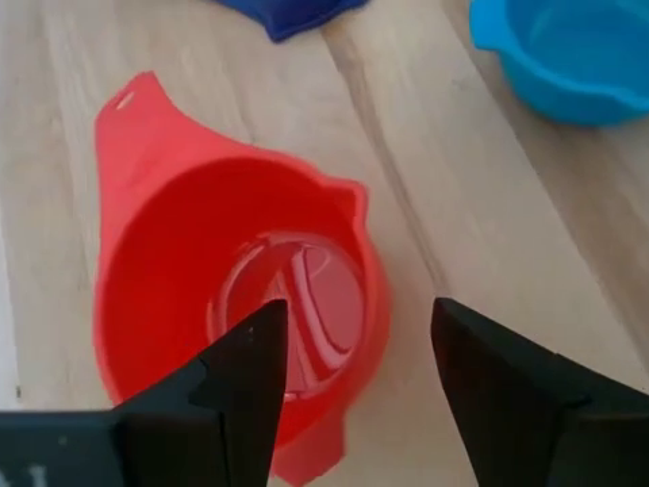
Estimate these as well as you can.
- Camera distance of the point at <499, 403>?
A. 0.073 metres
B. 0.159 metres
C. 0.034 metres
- A
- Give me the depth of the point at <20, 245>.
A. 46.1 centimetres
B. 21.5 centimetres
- B
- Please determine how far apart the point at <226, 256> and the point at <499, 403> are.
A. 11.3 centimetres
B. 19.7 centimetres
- A
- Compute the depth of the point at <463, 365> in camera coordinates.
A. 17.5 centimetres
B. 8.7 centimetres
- B
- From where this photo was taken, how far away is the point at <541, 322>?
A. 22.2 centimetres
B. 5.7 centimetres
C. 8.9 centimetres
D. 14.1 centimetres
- D
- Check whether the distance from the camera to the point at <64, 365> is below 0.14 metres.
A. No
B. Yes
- A
